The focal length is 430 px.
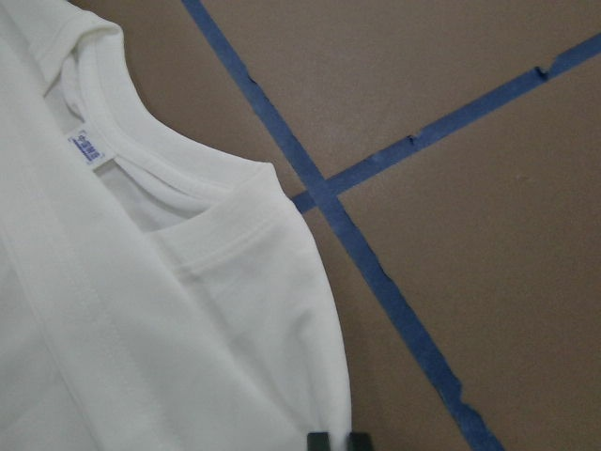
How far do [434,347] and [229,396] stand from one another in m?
0.080

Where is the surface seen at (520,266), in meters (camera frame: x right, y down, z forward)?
(0.087, 0.017, 0.173)

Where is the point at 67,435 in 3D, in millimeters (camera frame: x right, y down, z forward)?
(-89, 80, 164)

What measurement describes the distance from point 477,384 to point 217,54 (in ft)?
0.690

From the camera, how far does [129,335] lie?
0.176m

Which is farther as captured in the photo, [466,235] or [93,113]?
[93,113]

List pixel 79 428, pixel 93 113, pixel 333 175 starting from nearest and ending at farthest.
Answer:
pixel 79 428, pixel 333 175, pixel 93 113

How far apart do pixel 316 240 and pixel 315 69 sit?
0.099 metres

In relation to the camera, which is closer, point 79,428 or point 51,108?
point 79,428

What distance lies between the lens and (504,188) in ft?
0.616

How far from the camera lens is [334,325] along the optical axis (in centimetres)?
16.7

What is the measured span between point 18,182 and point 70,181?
0.029 metres

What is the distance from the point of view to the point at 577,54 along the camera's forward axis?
0.705ft

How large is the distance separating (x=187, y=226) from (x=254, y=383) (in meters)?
0.075

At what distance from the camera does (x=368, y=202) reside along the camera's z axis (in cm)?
19.4

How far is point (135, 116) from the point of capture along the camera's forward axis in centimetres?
23.3

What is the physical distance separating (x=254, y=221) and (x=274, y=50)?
0.110 metres

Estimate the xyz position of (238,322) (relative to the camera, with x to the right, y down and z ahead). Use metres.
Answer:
(-0.026, 0.040, 0.178)

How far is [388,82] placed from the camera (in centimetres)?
22.1

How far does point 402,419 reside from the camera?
15.6 cm

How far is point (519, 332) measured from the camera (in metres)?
0.163

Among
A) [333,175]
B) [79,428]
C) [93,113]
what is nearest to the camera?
[79,428]

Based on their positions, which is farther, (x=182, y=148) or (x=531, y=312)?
(x=182, y=148)
